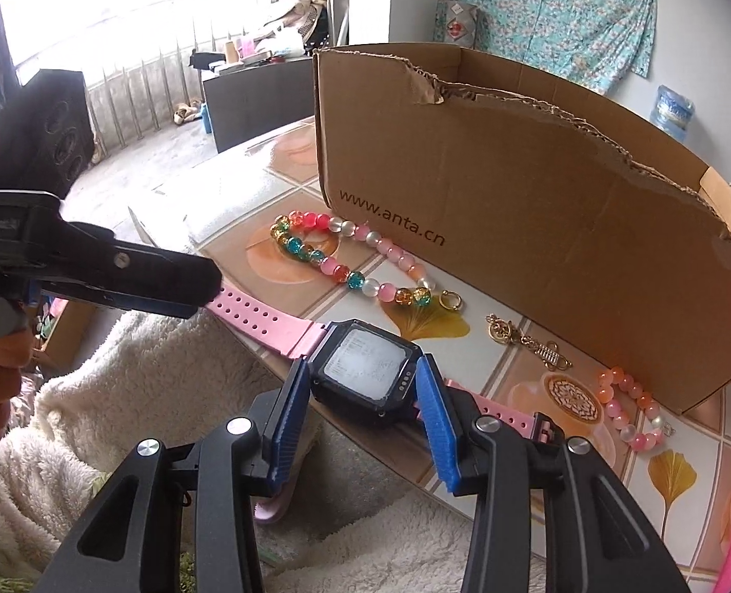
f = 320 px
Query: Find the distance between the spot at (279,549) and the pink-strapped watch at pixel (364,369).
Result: Close to 52.9 centimeters.
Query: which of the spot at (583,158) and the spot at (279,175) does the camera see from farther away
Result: The spot at (279,175) is further.
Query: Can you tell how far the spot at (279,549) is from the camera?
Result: I'd estimate 41.1 centimeters.
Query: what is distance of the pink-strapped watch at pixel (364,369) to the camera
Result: Looks like 12.8 centimeters.
